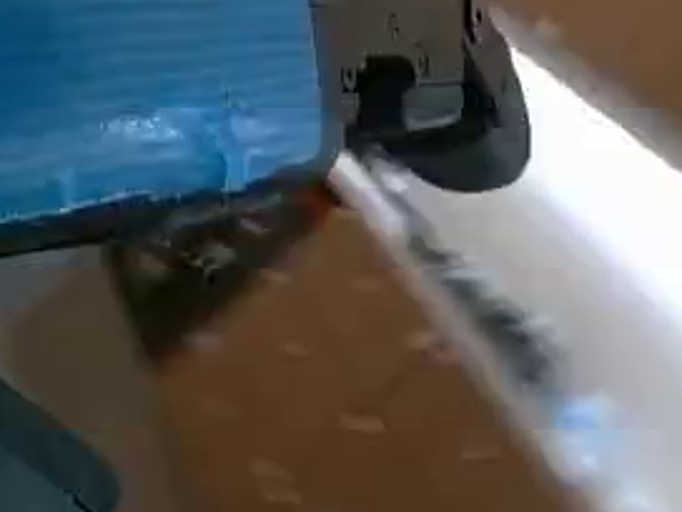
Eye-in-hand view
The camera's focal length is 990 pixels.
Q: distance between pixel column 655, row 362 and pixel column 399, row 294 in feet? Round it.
2 ft

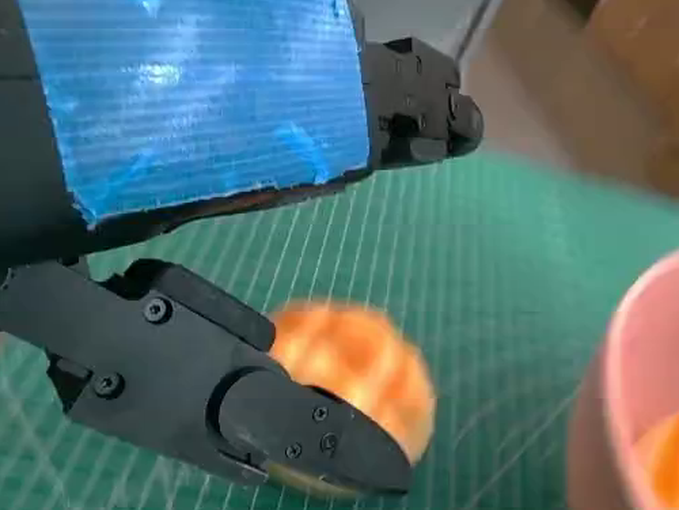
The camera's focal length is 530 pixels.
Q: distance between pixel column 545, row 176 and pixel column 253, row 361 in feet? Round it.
1 ft

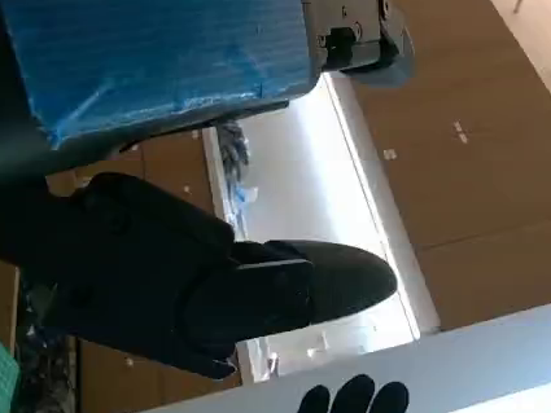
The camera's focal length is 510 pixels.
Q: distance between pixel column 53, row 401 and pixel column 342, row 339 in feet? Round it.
3 ft

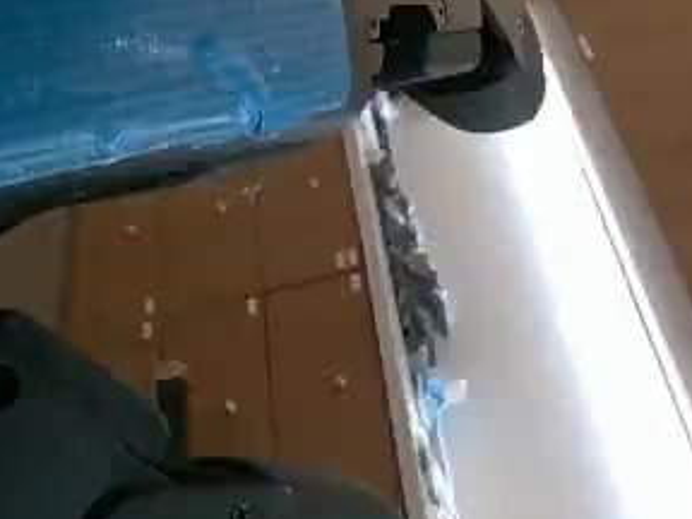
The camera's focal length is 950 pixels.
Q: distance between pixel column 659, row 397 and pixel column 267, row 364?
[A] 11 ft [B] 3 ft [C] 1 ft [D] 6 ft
B

